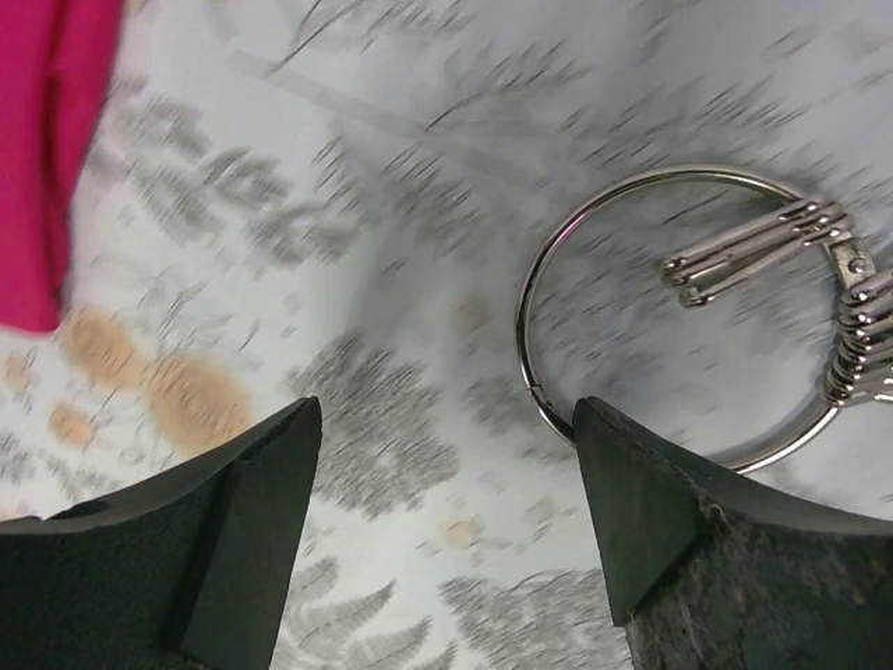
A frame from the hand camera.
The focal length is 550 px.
By how much should the gripper move forward to bring its tips level with the magenta cloth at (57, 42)? Give it in centimetres. Number only.
Answer: 7.0
Is the magenta cloth right of the gripper or left of it?
Answer: left
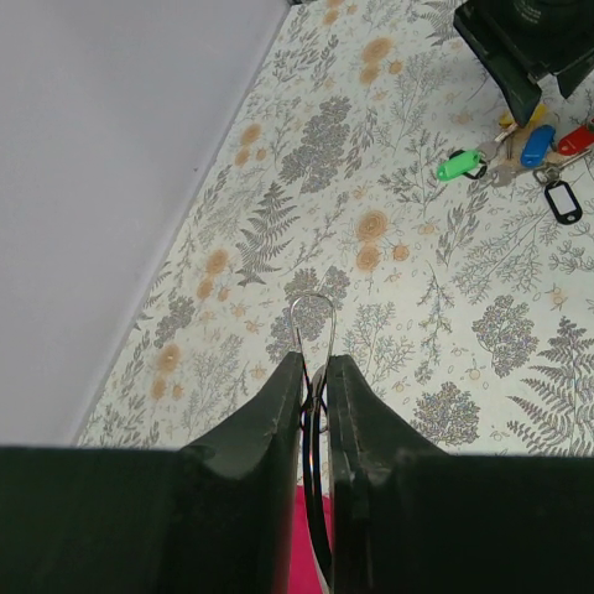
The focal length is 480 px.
By how much should the gripper move forward to bring its tips level with the red key? Give it in centimetres. Number only.
Answer: 32.9
Is the black tag at (562, 201) right of the gripper or left of it?
Answer: right
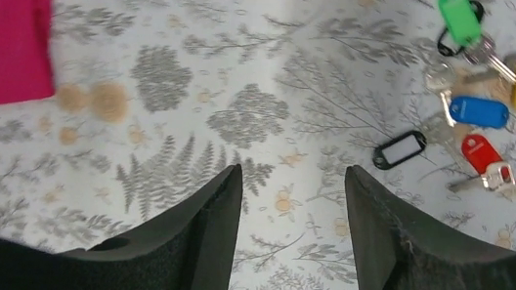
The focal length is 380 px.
By how much should the gripper move forward to bring its tips level with the red key? Give it in centimetres. Number only.
Answer: 10.8
Is the red key right of the gripper or left of it?
Answer: right
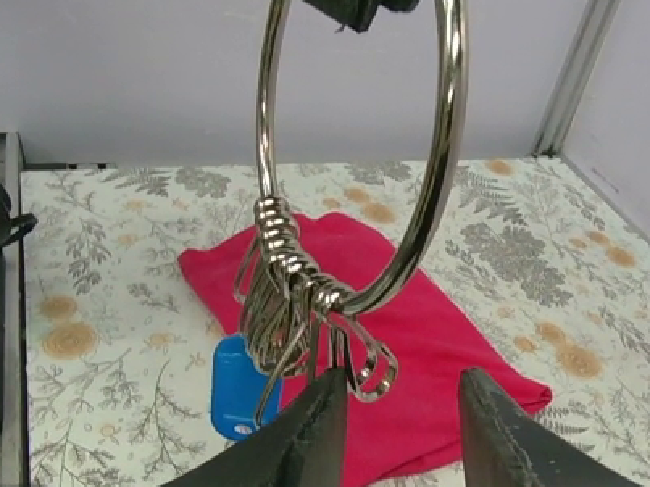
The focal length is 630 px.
By how much should the gripper move forward to bring its tips level with the blue tag? Give it in centimetres. Number only.
Answer: 2.4
Is the blue tag right of the gripper or left of it?
Answer: left
